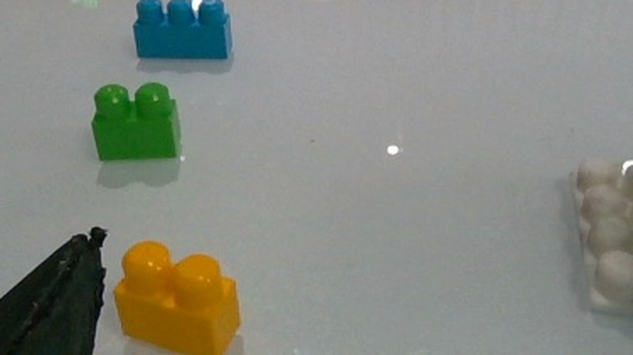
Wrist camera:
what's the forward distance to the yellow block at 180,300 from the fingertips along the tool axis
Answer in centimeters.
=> 18.1
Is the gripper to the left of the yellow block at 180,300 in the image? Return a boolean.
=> False
